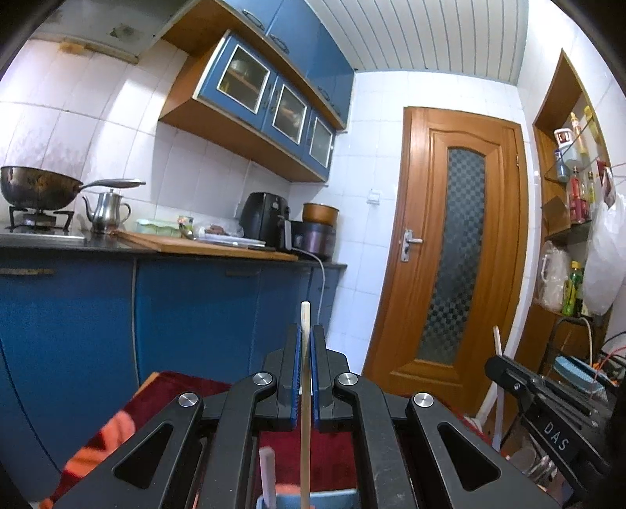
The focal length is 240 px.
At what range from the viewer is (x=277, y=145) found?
1077 millimetres

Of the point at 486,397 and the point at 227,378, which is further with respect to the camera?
the point at 486,397

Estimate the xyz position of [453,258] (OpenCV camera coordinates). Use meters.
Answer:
(0.814, -0.053, 1.177)

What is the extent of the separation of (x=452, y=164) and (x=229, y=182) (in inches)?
51.47

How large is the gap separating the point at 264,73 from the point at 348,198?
942 mm

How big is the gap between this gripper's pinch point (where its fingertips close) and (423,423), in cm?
8.5

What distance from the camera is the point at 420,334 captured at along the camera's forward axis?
1240 mm

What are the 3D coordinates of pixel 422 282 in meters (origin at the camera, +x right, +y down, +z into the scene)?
(0.637, 0.080, 1.237)

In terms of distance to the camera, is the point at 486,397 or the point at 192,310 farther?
the point at 486,397

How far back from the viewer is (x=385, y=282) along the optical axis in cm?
135.2

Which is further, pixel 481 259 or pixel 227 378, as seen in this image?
pixel 481 259

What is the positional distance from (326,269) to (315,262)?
0.20 metres

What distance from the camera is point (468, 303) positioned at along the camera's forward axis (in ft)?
3.75

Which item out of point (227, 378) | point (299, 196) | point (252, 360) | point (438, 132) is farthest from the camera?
point (299, 196)

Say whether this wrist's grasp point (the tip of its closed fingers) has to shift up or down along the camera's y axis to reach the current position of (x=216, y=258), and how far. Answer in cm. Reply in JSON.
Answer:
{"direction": "up", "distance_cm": 6.3}

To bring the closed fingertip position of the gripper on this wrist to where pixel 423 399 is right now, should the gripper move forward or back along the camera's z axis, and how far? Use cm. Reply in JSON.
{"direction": "back", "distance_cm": 6.7}

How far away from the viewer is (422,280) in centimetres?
123.7

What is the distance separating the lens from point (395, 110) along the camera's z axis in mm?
1348

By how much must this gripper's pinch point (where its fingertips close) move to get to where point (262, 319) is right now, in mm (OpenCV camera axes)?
(-178, 167, 788)

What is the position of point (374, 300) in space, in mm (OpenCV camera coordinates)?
(410, 202, 1442)

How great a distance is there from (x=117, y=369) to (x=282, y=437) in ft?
1.51

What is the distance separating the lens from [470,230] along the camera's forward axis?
1.14 meters

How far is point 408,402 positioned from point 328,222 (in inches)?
54.44

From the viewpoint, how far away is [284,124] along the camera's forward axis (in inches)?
42.02

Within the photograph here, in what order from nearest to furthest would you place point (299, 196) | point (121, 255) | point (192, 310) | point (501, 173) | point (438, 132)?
point (121, 255)
point (192, 310)
point (501, 173)
point (438, 132)
point (299, 196)

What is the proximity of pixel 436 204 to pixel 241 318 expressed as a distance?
3.818ft

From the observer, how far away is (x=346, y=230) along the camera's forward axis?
60.43 inches
